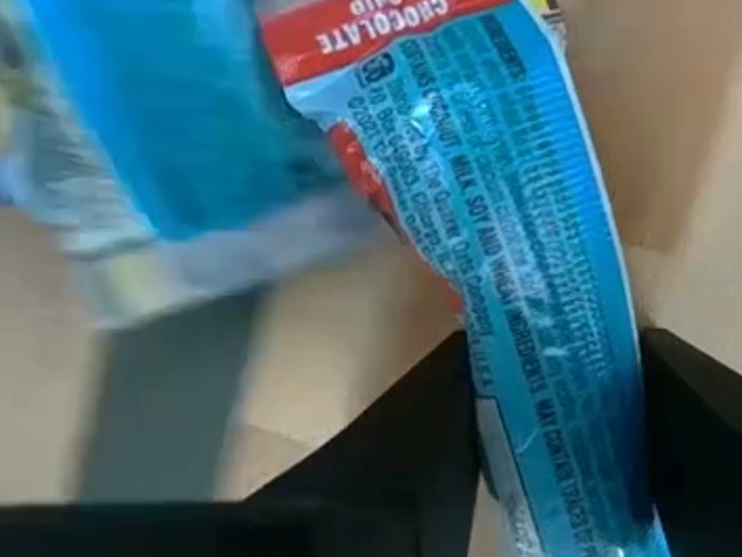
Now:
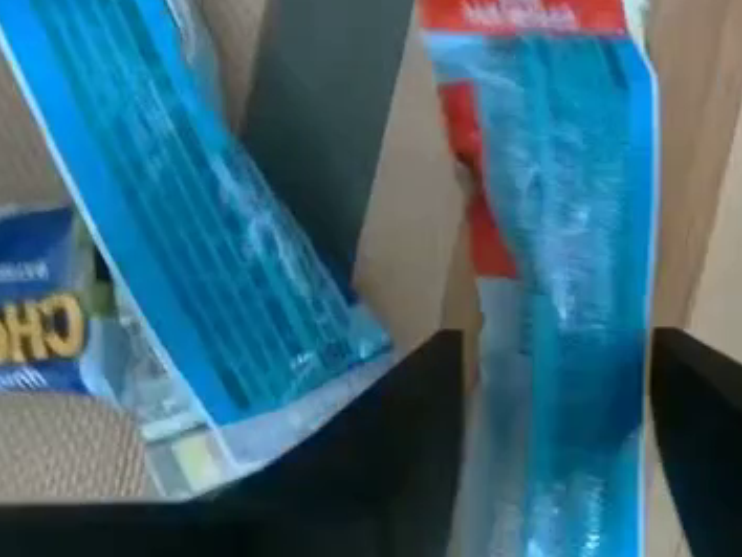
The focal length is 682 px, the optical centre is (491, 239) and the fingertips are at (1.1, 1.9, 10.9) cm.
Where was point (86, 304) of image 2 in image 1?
[5, 92]
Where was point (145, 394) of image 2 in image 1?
[75, 197]
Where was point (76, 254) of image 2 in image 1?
out of view
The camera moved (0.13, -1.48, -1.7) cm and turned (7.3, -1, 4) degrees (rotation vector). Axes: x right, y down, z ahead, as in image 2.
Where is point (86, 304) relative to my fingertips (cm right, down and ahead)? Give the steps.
Same point in image 1: (5, 92)
Lens distortion: small
Corrected for the turn = (5, 92) rotated by (-7.3, 1, -4) degrees = (24, 215)
Parallax in y = 215 - 304 = -89 px
Pixels from centre = 215 - 239 = -24 px
Depth = (focal length × move down - pixels from centre × move ahead) / parallax = (682 × (-1.48) - (-24) × (-1.7)) / (-89) = (-1009.36 - 40.8) / (-89) = -1050.16 / (-89) = 11.8 cm
Right of the camera = (x - centre x) × depth / focal length = (86 - 491) × 11.8 / 682 = -7.0 cm
Down from the camera = (y - centre y) × depth / focal length = (304 - 239) × 11.8 / 682 = 1.1 cm
Offset = (right, down, depth) - fingertips = (-7.0, 1.1, 11.8) - (1.1, 1.9, 10.9) = (-8.1, -0.8, 0.9) cm
If I closed now, would that point be between the fingertips? no
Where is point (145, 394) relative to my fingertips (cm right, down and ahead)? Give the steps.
Same point in image 1: (75, 197)
Lens distortion: small
Corrected for the turn = (75, 197) rotated by (-7.3, 1, -4) degrees = (91, 312)
Parallax in y = 312 - 394 = -82 px
Pixels from centre = 312 - 239 = 73 px
Depth = (focal length × move down - pixels from centre × move ahead) / parallax = (682 × (-1.48) - 73 × (-1.7)) / (-82) = (-1009.36 - (-124.1)) / (-82) = -885.26 / (-82) = 10.8 cm
Right of the camera = (x - centre x) × depth / focal length = (145 - 491) × 10.8 / 682 = -5.5 cm
Down from the camera = (y - centre y) × depth / focal length = (394 - 239) × 10.8 / 682 = 2.5 cm
Offset = (right, down, depth) - fingertips = (-5.5, 2.5, 10.8) - (1.1, 1.9, 10.9) = (-6.6, 0.6, -0.1) cm
If I closed now, would that point be between the fingertips? no
